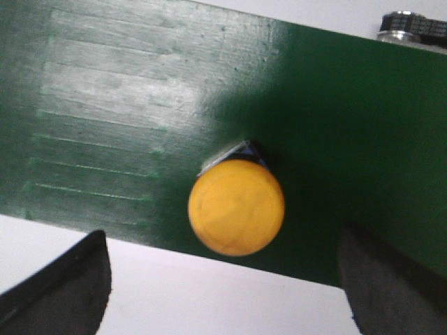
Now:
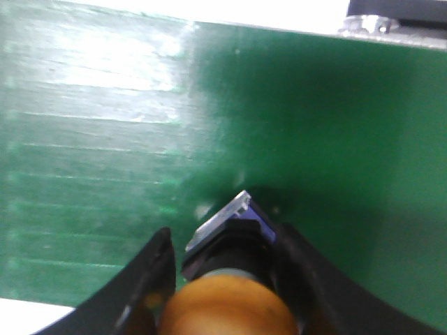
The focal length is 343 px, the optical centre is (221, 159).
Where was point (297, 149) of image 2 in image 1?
[334, 124]
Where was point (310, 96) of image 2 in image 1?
[347, 82]
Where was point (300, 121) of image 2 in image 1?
[338, 101]
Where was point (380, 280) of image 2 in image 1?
[393, 238]
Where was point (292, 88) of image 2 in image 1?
[334, 74]
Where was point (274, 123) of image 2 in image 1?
[317, 101]
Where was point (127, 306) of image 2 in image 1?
on the gripper
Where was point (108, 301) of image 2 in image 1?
on the gripper
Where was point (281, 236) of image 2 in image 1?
on the gripper
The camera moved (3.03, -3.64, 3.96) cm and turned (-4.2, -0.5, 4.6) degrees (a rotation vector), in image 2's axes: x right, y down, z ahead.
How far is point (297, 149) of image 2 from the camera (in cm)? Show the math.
In image 1: (334, 124)
Lens distortion: small
Without the rotation = (334, 124) rotated by (4.2, 0.5, -4.6) degrees = (334, 89)
Shift in y = 89 - 149 = -60 px
Pixels from centre = 89 - 159 = -70 px
Depth = (focal length · move down - pixels from centre · move ahead) / shift = (343 · (-3.64) - (-70) · 3.96) / (-60) = (-1248.52 - (-277.2)) / (-60) = -971.32 / (-60) = 16.2 cm
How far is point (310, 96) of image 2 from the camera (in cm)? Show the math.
In image 1: (347, 82)
Lens distortion: small
Without the rotation = (347, 82) rotated by (4.2, 0.5, -4.6) degrees = (345, 45)
Shift in y = 45 - 96 = -51 px
Pixels from centre = 45 - 159 = -114 px
Depth = (focal length · move down - pixels from centre · move ahead) / shift = (343 · (-3.64) - (-114) · 3.96) / (-51) = (-1248.52 - (-451.44)) / (-51) = -797.08 / (-51) = 15.6 cm
